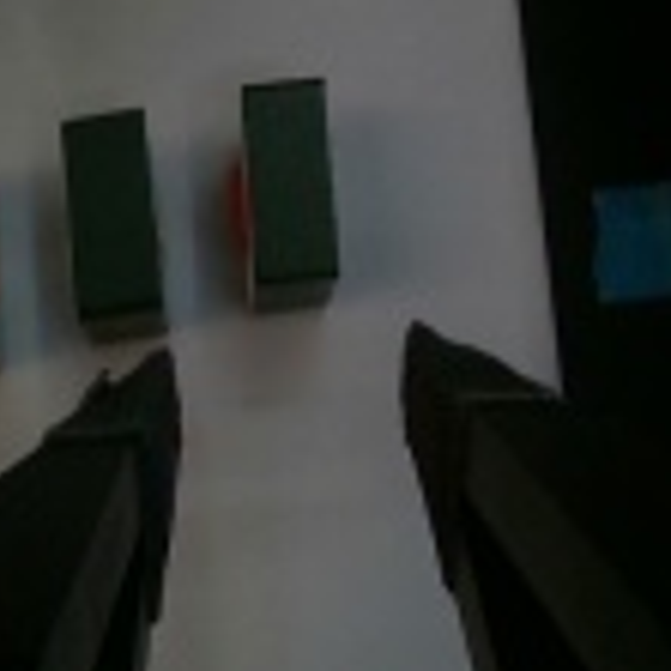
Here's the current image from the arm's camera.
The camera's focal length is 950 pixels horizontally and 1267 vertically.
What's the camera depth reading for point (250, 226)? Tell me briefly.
It's roughly 21.7 cm from the lens.

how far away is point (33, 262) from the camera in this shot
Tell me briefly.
I'd say 24.6 cm.

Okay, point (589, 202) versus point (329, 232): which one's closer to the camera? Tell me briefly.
It's point (329, 232).

